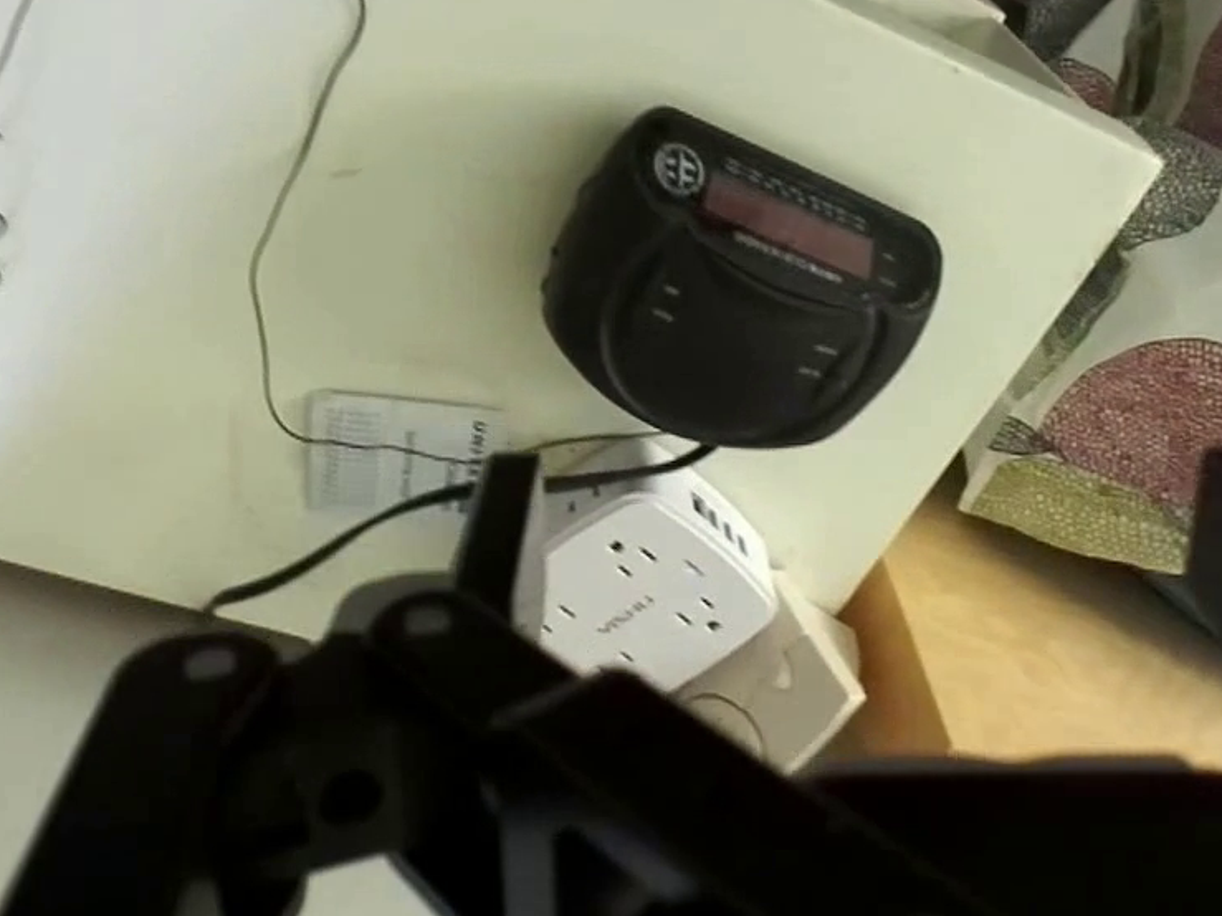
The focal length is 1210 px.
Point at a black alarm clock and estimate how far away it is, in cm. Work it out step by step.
Position in the image: (748, 285)
Endpoints: (565, 221), (895, 374)
Apparent size = √((895 − 565)² + (374 − 221)²) = 364 px
True size ≈ 13.4 cm
Depth = focal length × true size ÷ apparent size = 1210 × 13.4 ÷ 364 = 44.5 cm
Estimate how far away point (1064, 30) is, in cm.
75.1
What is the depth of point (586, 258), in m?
0.416
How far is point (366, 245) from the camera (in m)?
0.453
